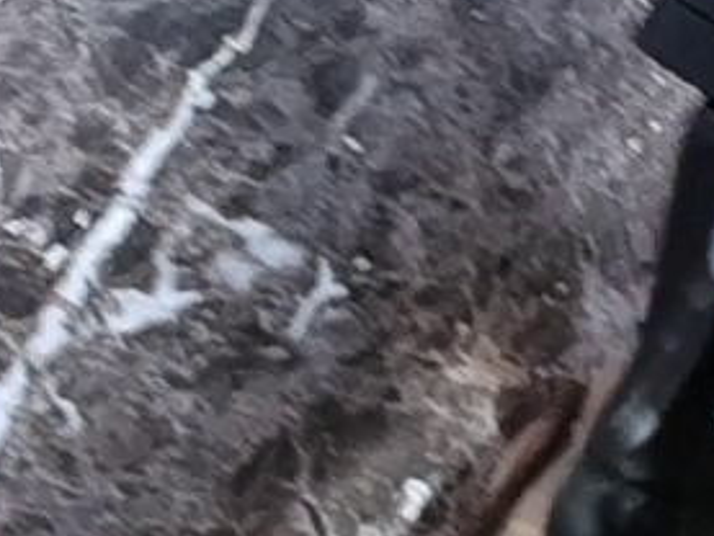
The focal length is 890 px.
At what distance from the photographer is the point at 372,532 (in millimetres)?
170

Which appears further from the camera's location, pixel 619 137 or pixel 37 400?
pixel 619 137

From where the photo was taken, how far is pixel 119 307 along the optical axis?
0.586 ft

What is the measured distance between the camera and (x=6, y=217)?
0.182 m

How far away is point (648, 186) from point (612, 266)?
2.5 cm

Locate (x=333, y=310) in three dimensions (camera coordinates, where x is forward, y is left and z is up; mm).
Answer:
(185, 5, -9)

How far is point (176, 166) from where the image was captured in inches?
7.54

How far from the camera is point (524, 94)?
0.211 metres

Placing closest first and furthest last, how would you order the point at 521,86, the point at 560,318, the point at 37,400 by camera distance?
1. the point at 37,400
2. the point at 560,318
3. the point at 521,86

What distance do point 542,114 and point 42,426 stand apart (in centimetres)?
13.4

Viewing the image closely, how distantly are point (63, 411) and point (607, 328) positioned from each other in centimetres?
11.7

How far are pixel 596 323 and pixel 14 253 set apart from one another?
12.7 centimetres

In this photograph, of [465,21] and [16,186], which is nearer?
[16,186]

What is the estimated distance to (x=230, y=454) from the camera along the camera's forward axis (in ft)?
0.562

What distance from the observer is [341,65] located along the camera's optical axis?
206 mm

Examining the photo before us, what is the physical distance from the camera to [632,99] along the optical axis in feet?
0.705

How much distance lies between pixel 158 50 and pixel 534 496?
13.0 cm

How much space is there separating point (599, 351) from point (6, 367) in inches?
4.95

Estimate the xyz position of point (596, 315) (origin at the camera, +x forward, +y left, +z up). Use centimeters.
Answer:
(19.2, -5.3, -1.1)

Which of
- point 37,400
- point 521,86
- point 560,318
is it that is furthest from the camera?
point 521,86

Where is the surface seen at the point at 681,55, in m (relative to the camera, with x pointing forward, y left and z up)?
(0.111, -0.044, 0.028)

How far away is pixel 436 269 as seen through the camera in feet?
0.627
